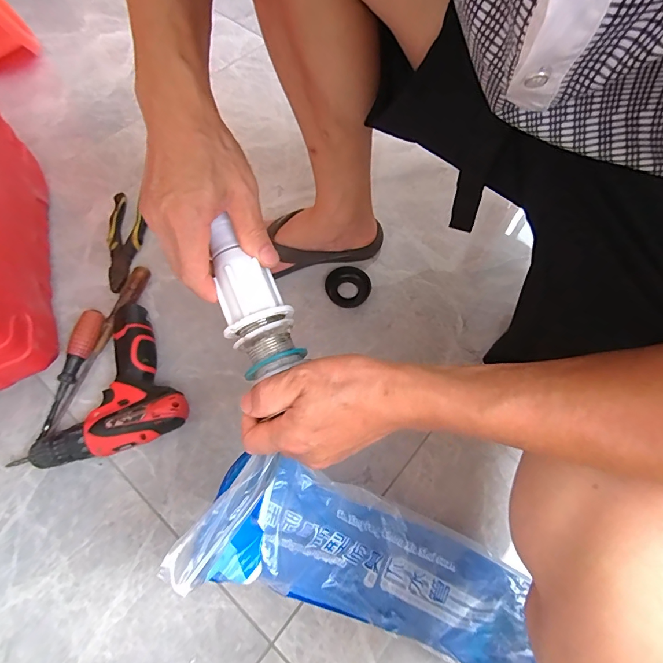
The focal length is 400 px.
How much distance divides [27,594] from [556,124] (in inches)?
27.00

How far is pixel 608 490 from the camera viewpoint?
0.237 meters

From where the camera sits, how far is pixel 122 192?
68.8 centimetres

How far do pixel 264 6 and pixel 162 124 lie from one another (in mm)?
184

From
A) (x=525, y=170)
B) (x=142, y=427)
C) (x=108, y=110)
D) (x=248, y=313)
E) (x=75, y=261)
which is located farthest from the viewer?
(x=108, y=110)

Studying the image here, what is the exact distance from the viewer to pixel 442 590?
420 mm

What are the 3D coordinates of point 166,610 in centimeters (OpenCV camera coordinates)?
(-18.2, 30.9, 43.9)

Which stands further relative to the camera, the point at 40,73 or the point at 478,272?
the point at 40,73

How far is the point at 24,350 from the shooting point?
1.569 ft

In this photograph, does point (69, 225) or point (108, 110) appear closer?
point (69, 225)

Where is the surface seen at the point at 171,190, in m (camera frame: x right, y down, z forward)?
(-0.108, -0.095, 0.268)

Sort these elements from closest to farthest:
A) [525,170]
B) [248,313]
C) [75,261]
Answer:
[248,313] < [525,170] < [75,261]

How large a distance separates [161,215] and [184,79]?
0.293 feet

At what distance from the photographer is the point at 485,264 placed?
0.651m

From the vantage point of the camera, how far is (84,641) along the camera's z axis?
42.7 cm

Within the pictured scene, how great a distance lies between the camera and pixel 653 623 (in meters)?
0.201

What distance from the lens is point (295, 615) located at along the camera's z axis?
440 mm

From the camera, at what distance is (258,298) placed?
0.988ft

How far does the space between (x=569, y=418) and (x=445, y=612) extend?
32.3cm

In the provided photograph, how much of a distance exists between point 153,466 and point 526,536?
43.3 centimetres

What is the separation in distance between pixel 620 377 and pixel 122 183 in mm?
793

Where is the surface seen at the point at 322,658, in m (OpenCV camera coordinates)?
(-0.010, 0.348, 0.422)

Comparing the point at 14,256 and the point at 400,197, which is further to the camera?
the point at 400,197
